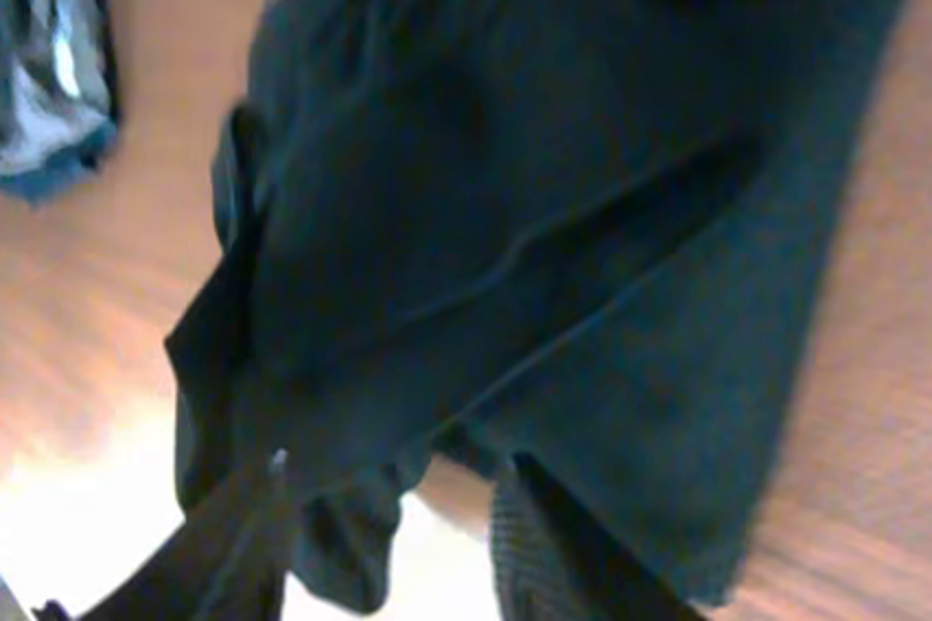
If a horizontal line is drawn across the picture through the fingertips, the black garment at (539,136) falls above it.
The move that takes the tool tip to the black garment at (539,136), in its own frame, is 43 mm right, 8 mm up and 131 mm forward.
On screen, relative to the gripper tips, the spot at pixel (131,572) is lower.
